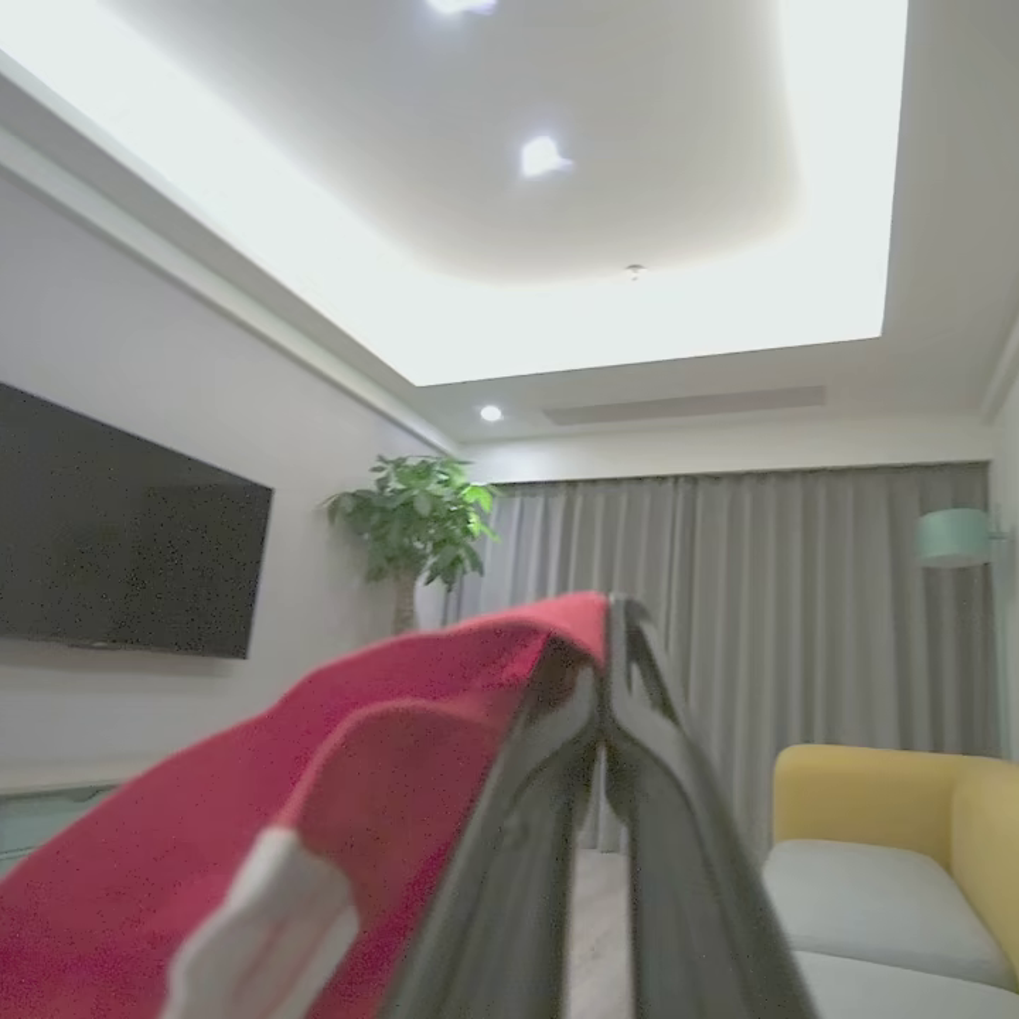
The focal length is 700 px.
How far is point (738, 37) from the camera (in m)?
1.640
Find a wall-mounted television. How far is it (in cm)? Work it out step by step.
Pixel: (75, 535)
Opposite edges: (54, 639), (103, 424)
Apparent span = sqrt((103 - 54)^2 + (639 - 424)^2) = 221 px
True span ≈ 68.3 cm
Depth = focal length * true span / apparent span = 700 * 68.3 / 221 = 216.3 cm
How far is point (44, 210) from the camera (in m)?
2.079
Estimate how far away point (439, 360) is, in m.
3.262
